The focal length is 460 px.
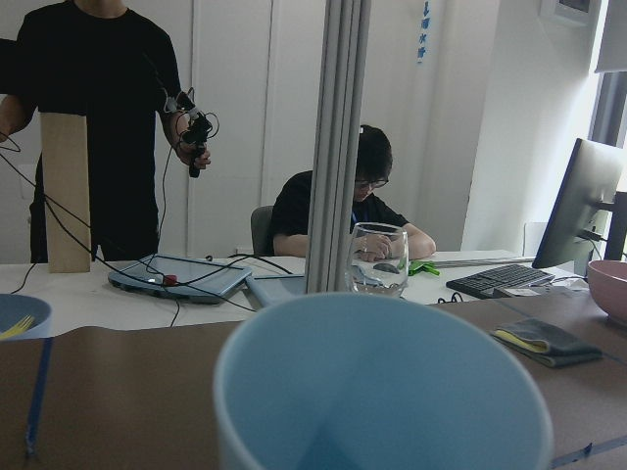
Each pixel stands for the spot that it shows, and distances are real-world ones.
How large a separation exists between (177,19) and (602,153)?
201.5cm

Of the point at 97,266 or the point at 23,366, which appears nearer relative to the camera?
the point at 23,366

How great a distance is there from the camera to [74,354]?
1.850 feet

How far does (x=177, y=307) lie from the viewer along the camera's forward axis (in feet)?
3.23

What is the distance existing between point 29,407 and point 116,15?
140.3cm

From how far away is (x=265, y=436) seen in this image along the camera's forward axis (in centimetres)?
16.6

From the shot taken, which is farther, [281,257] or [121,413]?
[281,257]

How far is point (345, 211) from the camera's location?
0.72 metres

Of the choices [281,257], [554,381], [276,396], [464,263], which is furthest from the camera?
[464,263]

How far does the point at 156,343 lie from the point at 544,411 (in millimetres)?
569

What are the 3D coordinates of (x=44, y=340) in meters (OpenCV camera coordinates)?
(-0.352, 0.134, 0.593)

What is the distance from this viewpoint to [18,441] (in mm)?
414

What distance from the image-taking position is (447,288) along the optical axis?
1.32 metres

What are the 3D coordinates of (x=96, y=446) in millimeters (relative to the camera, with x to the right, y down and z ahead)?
(-200, 192, 417)

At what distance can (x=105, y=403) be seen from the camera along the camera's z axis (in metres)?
0.48

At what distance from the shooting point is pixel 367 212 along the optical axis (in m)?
1.69

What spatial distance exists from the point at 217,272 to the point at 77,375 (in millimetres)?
637

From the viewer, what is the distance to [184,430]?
1.483ft

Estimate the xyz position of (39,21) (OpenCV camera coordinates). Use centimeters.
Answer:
(-84.6, -66.9, 139.6)

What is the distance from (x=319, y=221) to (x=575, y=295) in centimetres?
67.4

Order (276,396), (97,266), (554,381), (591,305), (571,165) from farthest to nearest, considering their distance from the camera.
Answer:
1. (97,266)
2. (571,165)
3. (591,305)
4. (554,381)
5. (276,396)

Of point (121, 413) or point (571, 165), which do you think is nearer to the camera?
point (121, 413)

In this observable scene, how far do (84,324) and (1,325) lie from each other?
163 mm
